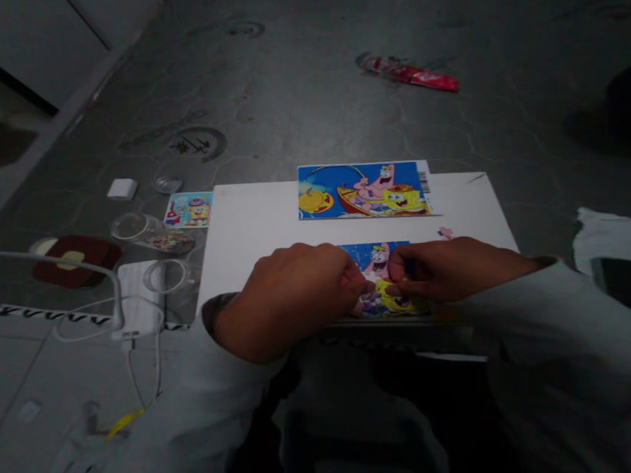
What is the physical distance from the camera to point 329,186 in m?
0.293

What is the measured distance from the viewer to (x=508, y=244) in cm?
26.7

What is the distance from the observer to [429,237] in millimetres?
267

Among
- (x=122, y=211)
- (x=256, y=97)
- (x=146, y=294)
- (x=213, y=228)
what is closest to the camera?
(x=213, y=228)

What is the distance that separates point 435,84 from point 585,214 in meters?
0.461

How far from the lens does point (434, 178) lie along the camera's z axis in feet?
0.966

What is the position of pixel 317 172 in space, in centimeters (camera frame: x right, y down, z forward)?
(0.3, -11.0, 30.0)

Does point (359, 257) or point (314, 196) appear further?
point (314, 196)

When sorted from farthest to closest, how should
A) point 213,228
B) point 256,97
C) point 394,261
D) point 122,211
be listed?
point 256,97, point 122,211, point 213,228, point 394,261

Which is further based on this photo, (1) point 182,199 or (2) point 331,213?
(1) point 182,199

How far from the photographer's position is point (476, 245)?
0.620 ft

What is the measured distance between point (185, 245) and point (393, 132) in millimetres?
512

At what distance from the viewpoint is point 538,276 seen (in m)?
0.138

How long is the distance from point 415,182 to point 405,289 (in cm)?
17.4

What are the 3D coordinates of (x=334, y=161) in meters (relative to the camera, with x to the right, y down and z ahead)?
(0.038, -0.204, 0.477)

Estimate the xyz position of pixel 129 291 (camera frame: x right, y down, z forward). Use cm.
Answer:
(-28.9, 11.3, 34.2)

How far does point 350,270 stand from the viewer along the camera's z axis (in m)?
0.228

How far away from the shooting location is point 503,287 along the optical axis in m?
0.145

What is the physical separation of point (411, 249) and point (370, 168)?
0.158 m

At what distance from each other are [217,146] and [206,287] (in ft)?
1.387

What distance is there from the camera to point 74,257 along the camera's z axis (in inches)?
14.32

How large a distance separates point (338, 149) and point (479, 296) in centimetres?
44.4
